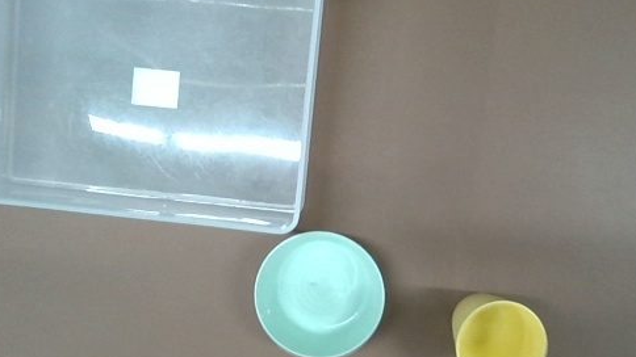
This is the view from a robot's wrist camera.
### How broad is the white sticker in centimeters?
4.4 cm.

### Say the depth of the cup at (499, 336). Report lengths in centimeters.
49.6 cm.

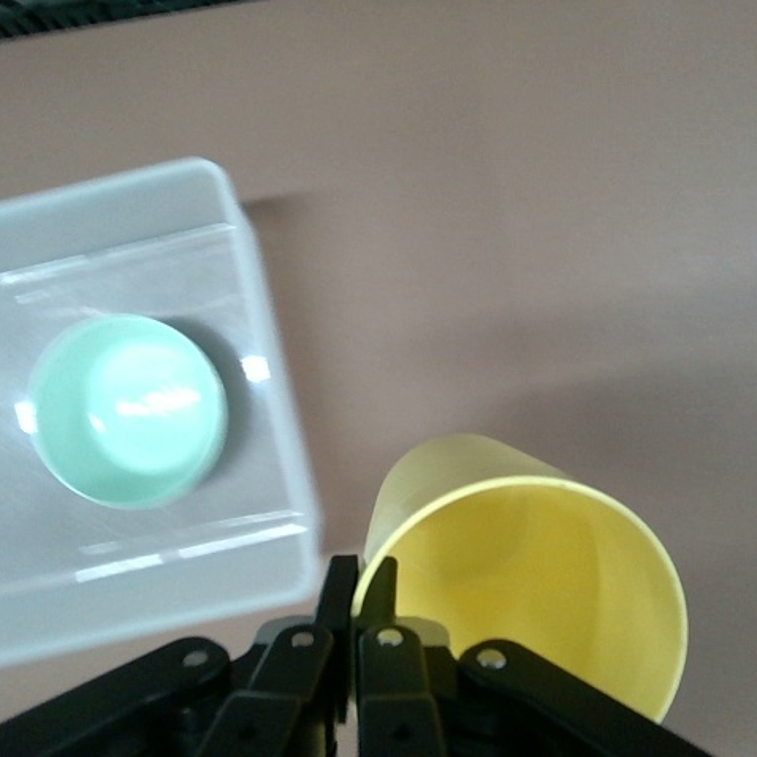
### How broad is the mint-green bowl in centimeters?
12.1 cm.

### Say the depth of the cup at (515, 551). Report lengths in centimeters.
23.5 cm.

